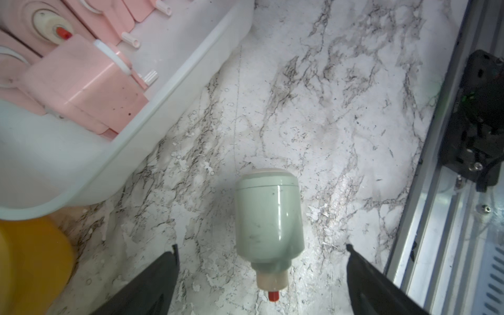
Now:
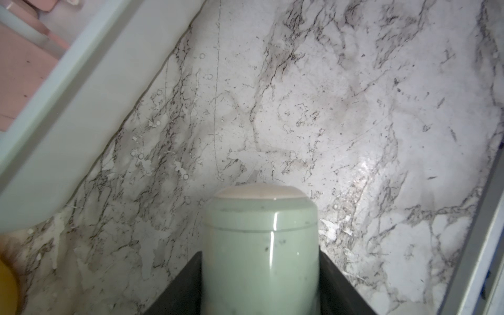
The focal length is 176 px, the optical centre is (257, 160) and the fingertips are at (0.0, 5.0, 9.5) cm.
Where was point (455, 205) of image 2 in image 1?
[393, 198]
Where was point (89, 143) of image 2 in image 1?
[149, 144]
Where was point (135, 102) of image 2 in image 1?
[178, 118]
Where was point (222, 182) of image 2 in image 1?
[239, 177]
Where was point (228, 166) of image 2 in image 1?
[243, 166]
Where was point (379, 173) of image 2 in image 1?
[345, 176]
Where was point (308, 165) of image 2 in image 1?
[299, 168]
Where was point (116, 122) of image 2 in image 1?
[165, 131]
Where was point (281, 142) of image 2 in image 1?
[281, 152]
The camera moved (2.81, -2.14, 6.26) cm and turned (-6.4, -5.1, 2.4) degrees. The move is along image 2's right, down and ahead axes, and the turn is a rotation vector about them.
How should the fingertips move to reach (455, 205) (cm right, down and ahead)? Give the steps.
In image 1: (393, 198)
Lens distortion: small
Corrected for the turn = (393, 198) rotated by (6.4, 5.1, -2.4) degrees = (419, 174)
Disparity in x = 419 - 455 = -36 px
Pixels from centre = 419 - 257 = 162 px
Depth = (focal length × move right - pixels from centre × move ahead) / disparity = (176 × 2.81 - 162 × 6.26) / (-36) = (494.56 - 1014.12) / (-36) = -519.56 / (-36) = 14.4 cm
Right of the camera ≈ 16.2 cm
Down from the camera ≈ 3.4 cm
From the fingertips = (right, down, depth) - fingertips = (16.2, 3.4, 14.4) - (0.0, 5.0, 9.5) = (16.2, -1.6, 4.9) cm
Would the fingertips close on that exact spot? no
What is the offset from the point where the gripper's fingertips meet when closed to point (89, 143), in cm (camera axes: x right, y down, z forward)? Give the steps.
In image 1: (149, 144)
Lens distortion: small
Corrected for the turn = (149, 144) rotated by (6.4, 5.1, -2.4) degrees = (167, 129)
Disparity in x = 167 - 89 = 78 px
Pixels from centre = 167 - 257 = -90 px
Depth = (focal length × move right - pixels from centre × move ahead) / disparity = (176 × 2.81 - (-90) × 6.26) / 78 = (494.56 - (-563.4)) / 78 = 1057.96 / 78 = 13.6 cm
Right of the camera = (x - centre x) × depth / focal length = (89 - 257) × 13.6 / 176 = -13.0 cm
Down from the camera = (y - centre y) × depth / focal length = (143 - 160) × 13.6 / 176 = -1.3 cm
From the fingertips = (right, down, depth) - fingertips = (-13.0, -1.3, 13.6) - (0.0, 5.0, 9.5) = (-13.0, -6.3, 4.1) cm
Would the fingertips close on that exact spot? no
